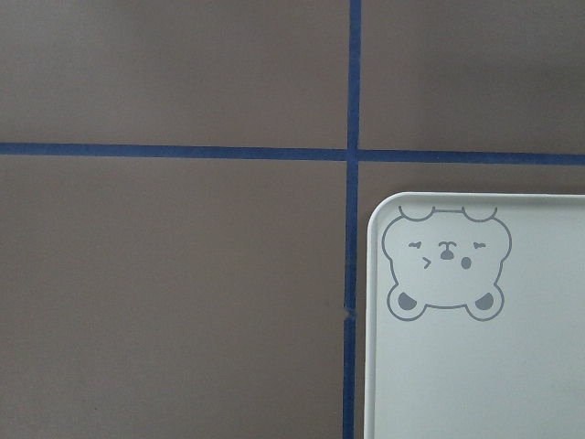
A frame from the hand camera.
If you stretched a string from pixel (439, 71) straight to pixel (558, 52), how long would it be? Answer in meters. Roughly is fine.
0.11 m
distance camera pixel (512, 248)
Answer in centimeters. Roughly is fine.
37 cm
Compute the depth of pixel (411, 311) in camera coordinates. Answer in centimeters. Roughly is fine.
37 cm
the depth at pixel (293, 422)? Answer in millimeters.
365 mm
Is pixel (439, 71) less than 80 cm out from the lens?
yes
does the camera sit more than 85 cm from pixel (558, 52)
no
